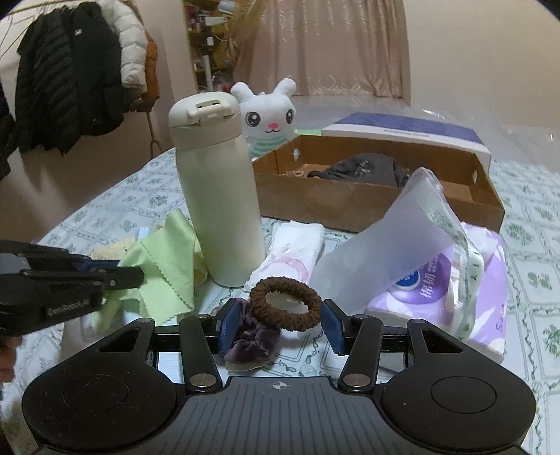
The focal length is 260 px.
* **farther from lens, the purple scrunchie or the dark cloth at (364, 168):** The dark cloth
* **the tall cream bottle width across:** 6.5 cm
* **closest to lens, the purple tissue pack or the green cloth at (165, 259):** The purple tissue pack
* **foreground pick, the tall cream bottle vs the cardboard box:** The tall cream bottle
